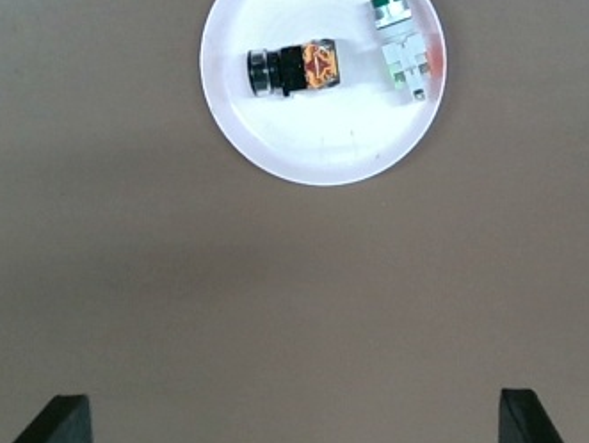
**Question:** At what distance from the camera does point column 563, row 146 appear?
**Answer:** Close to 520 millimetres.

**Question:** How far into the scene is point column 315, row 321, counting from the camera?
**Answer:** Point column 315, row 321 sits about 585 millimetres away.

**Question:** Straight-line distance, point column 169, row 144 to point column 563, row 146?
**Answer:** It comes to 309 millimetres.

**Question:** How far off is point column 253, row 349 from whoever took this picture?
**Answer:** It's about 598 millimetres away.

**Question:** Report the depth value at point column 32, row 159.
**Answer:** Point column 32, row 159 sits about 569 millimetres away.

**Question:** Need depth of point column 146, row 248 from the camera.
**Answer:** Roughly 582 millimetres from the viewpoint.

